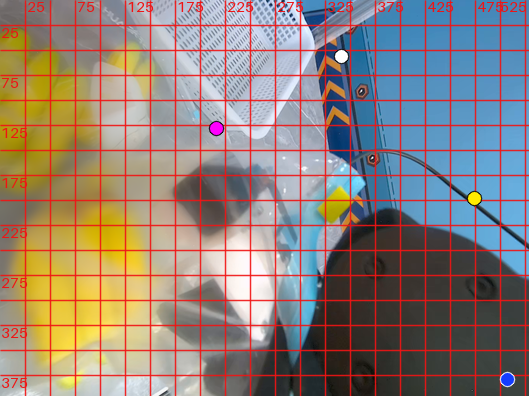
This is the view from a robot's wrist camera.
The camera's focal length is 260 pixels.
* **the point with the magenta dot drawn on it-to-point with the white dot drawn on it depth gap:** 28 centimetres
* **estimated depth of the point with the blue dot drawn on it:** 6 centimetres
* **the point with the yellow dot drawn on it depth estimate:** 57 centimetres
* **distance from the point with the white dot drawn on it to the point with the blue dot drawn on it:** 89 centimetres
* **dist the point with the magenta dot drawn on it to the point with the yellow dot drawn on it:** 62 centimetres
